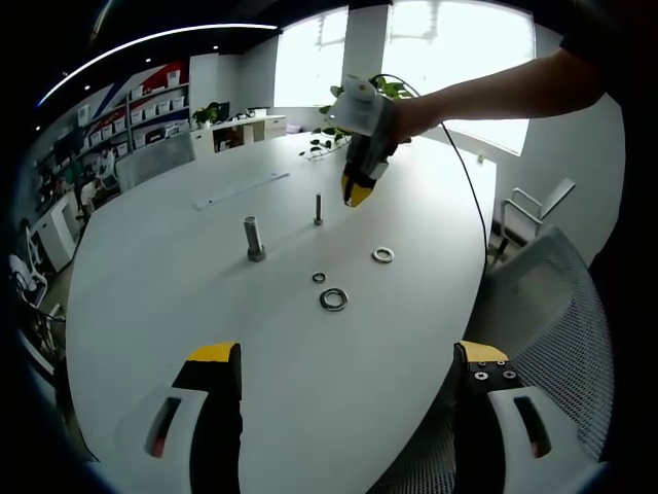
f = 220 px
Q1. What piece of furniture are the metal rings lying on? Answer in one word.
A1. Table

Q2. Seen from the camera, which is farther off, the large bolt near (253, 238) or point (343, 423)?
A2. large bolt near (253, 238)

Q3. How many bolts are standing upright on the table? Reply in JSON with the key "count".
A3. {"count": 2}

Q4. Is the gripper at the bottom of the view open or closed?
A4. The gripper is open.

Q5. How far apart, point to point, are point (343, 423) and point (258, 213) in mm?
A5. 401

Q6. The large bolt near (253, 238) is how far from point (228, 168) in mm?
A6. 556

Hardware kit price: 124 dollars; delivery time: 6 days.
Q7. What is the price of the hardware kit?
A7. 124 dollars

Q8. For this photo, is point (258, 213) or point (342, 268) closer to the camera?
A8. point (342, 268)

